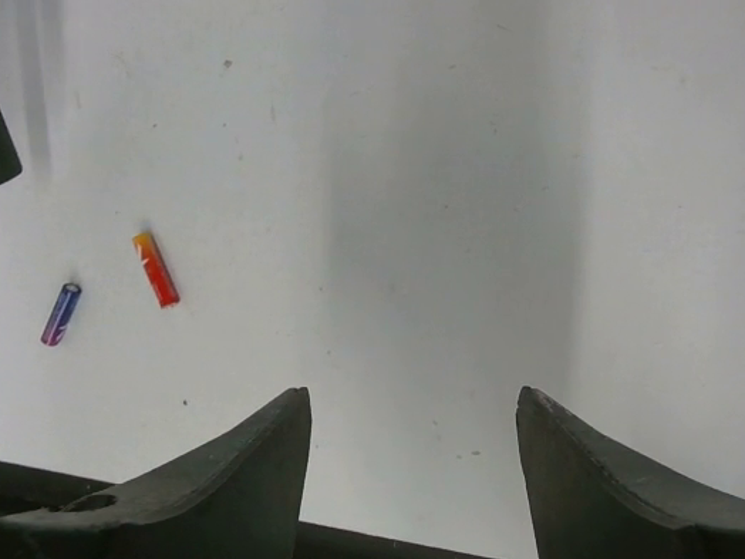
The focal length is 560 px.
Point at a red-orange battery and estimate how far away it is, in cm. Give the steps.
Location: (149, 256)
Edges: (140, 233), (171, 305)
Span in pixels = √((171 - 140)² + (305 - 233)²) = 78 px
Actual span ≈ 4.4 cm
Distance = focal length · actual span / span in pixels = 560 · 4.4 / 78 = 31.6 cm
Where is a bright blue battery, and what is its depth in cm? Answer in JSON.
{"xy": [71, 292], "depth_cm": 33.4}
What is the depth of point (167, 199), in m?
0.308
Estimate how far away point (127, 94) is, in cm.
30.4
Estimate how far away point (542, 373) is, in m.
0.259
